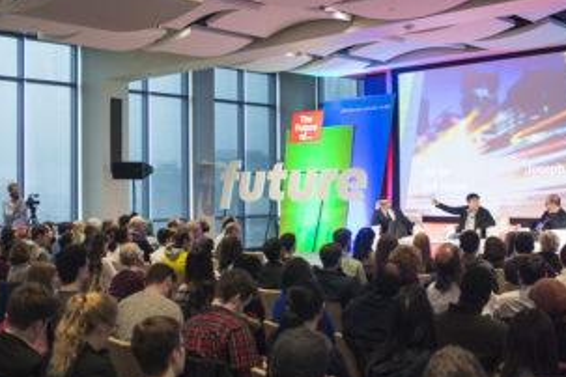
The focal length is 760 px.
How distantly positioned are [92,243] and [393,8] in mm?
6226

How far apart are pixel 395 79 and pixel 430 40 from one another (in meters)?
3.16

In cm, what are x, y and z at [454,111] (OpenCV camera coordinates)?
(336, -152, 1508)

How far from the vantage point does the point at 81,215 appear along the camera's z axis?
47.9 ft

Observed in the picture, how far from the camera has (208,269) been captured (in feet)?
15.9

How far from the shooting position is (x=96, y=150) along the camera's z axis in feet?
47.3

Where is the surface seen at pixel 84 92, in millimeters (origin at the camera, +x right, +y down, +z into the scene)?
(-3880, -1884, 14660)

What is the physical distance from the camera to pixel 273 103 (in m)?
18.5

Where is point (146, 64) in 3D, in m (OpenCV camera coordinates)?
(-2.53, -2.30, 13.92)

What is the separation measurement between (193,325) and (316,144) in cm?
1258

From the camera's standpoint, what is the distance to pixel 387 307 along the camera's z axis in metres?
4.09

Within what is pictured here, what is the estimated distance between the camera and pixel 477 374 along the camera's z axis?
75.9 inches

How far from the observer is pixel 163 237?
7934mm

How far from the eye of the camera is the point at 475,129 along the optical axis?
1470 cm

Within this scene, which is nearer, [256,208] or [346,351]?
[346,351]

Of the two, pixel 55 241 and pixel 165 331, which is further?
pixel 55 241

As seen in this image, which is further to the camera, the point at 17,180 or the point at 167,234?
the point at 17,180

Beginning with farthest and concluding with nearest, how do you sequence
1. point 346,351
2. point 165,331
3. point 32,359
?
1. point 346,351
2. point 32,359
3. point 165,331

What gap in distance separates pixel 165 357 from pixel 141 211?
13554 mm

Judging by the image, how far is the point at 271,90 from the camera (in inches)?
727

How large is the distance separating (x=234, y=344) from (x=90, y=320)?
74 cm

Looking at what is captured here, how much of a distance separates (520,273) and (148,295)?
2.24 meters

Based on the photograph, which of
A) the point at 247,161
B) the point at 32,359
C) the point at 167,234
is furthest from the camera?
the point at 247,161
